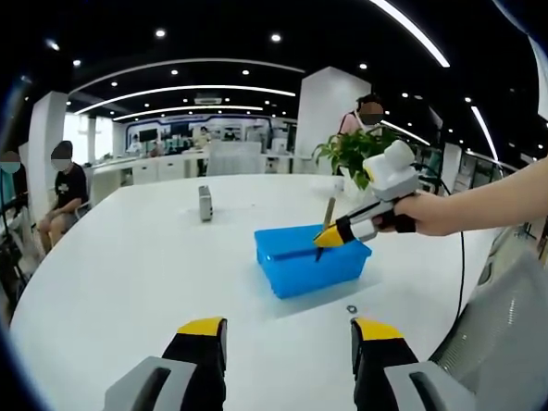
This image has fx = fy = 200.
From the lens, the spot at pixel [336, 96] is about 108.3 inches away.
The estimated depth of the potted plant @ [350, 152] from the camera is 27.8 inches.
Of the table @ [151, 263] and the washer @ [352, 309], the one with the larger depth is the table.
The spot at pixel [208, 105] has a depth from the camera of 178.8 inches.
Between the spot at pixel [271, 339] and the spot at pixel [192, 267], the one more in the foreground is the spot at pixel [271, 339].
